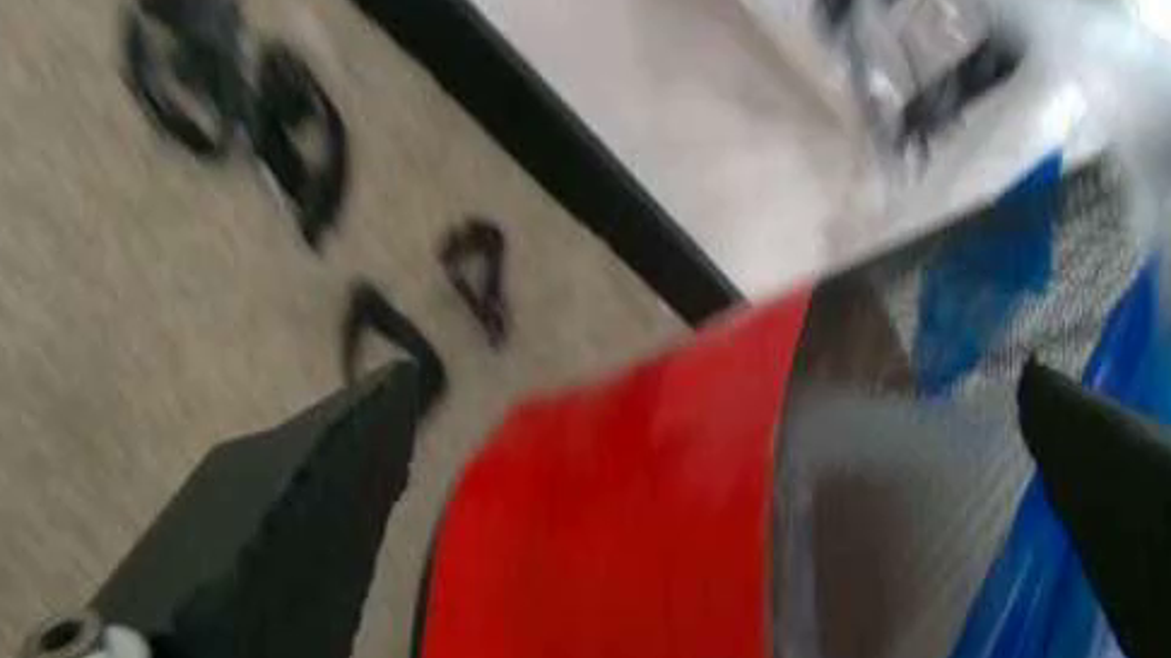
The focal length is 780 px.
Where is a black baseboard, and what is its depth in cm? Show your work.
Position in the image: (516, 97)
Edges: (431, 74), (486, 19)
Apparent size = √((486 − 431)² + (74 − 19)²) = 78 px
Real size ≈ 4.5 cm
Depth = focal length × real size / apparent size = 780 × 4.5 / 78 = 45.0 cm
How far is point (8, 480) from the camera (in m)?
0.280
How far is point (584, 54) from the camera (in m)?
0.473
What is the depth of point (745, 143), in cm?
51.5
